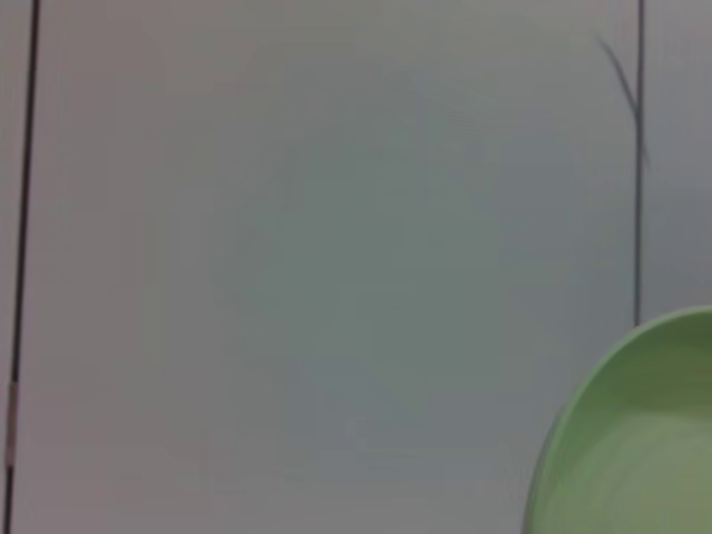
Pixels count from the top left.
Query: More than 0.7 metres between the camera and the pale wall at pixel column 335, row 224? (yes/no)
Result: no
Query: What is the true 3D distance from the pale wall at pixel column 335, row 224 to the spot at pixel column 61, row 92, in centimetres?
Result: about 18 centimetres
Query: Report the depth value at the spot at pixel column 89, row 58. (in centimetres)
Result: about 39 centimetres
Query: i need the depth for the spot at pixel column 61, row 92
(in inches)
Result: about 15 inches
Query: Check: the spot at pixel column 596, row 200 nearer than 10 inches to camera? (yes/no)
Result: no
